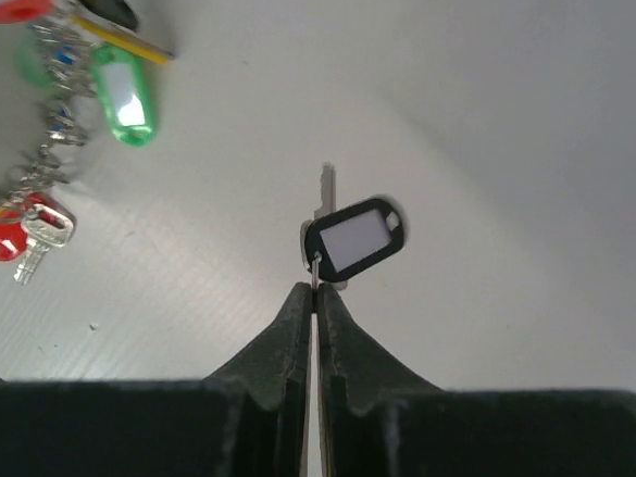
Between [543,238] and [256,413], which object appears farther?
[543,238]

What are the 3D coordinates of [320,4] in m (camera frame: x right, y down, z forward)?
(0.001, -0.111, 0.221)

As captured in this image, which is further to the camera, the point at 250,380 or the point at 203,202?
the point at 203,202

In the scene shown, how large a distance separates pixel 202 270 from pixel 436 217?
129mm

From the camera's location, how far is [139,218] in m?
0.25

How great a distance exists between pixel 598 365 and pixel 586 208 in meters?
0.09

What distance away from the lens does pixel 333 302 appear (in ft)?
0.40

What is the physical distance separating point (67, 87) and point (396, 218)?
17.7cm

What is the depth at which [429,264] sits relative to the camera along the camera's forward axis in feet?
0.81

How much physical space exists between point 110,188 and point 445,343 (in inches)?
7.93

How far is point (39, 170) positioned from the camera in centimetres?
24.1

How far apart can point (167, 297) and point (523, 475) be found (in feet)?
0.84

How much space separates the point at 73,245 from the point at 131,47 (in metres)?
0.11

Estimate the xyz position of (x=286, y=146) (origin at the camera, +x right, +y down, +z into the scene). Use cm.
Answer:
(-1.6, -4.7, 23.8)

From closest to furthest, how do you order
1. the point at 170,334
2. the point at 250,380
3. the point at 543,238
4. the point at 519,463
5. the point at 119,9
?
the point at 519,463
the point at 250,380
the point at 119,9
the point at 543,238
the point at 170,334

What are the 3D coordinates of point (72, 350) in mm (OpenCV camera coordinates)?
(-147, 67, 278)

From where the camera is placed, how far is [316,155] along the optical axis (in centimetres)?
23.9

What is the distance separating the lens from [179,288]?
0.26 metres

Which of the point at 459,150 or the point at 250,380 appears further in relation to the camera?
the point at 459,150

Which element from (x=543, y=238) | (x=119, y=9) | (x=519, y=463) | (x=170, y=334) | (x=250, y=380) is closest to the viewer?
(x=519, y=463)

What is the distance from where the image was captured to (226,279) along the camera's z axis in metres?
0.26

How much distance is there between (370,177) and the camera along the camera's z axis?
0.24m

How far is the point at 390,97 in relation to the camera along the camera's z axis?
0.23m
